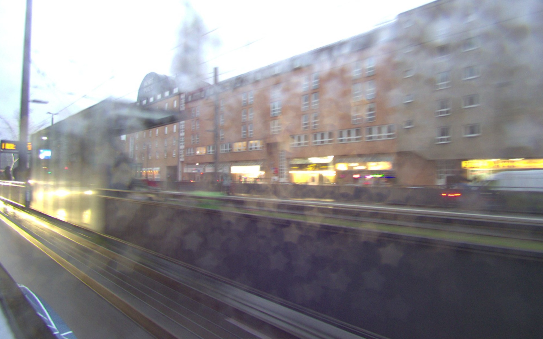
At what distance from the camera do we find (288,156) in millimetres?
42095

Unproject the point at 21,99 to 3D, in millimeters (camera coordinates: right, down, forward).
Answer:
(-11533, -3157, 13239)

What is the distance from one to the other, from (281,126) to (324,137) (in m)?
6.76

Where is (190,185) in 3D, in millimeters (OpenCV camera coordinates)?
(-1058, 221, 3869)

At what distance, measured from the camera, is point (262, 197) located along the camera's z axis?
17362mm

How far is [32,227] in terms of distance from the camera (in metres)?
7.55

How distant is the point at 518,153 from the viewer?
24.5m

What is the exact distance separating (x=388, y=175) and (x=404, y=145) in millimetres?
4184

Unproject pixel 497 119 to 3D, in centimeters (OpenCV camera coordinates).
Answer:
(2088, -428, 2555)

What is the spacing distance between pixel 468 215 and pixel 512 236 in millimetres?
1923

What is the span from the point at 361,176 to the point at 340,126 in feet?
22.0

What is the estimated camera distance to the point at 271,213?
12.6 m

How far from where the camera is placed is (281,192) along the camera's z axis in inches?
680

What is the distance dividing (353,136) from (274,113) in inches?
536

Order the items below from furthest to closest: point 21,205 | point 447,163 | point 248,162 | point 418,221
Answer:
point 248,162 > point 447,163 > point 21,205 > point 418,221

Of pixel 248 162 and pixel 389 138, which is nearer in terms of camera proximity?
pixel 389 138

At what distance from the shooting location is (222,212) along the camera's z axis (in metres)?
12.9

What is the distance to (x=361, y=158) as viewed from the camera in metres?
34.9

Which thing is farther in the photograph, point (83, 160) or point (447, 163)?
point (447, 163)

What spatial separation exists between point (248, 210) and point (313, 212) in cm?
321

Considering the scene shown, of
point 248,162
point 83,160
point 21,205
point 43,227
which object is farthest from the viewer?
point 248,162

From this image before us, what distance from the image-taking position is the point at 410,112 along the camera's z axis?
30444 millimetres

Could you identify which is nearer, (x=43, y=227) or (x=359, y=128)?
(x=43, y=227)
